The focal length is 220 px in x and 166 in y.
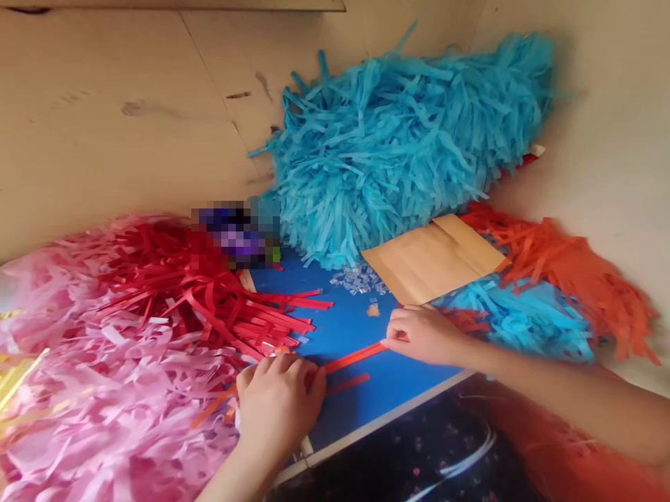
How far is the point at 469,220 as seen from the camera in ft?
1.523

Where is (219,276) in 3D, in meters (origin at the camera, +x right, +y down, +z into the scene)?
(-0.202, 0.059, 0.413)

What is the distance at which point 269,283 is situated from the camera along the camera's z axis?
0.431m

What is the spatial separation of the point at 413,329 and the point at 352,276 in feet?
0.549

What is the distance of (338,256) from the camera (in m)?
0.452

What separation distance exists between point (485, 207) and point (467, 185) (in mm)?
207

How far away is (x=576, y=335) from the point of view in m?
0.306

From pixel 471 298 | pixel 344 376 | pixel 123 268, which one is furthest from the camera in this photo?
pixel 123 268

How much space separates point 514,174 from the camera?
1.328 feet

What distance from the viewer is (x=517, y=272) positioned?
38.0 centimetres

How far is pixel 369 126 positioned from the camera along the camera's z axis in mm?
354

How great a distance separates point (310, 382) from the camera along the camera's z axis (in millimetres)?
289

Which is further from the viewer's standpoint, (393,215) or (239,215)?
(239,215)

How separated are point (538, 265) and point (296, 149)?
53.2cm

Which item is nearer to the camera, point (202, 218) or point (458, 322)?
point (458, 322)

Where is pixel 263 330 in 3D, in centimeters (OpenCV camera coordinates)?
(-10.9, 16.4, 35.4)

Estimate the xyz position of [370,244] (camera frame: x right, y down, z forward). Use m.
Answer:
(0.073, -0.017, 0.443)

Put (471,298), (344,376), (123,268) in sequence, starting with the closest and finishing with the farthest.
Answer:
(344,376)
(471,298)
(123,268)

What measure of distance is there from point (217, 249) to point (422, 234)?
41.5 centimetres

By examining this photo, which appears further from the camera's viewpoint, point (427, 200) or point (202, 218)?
point (202, 218)

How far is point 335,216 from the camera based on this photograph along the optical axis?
1.320ft

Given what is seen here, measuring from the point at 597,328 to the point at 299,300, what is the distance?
1.596ft

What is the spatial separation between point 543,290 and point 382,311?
11.62 inches
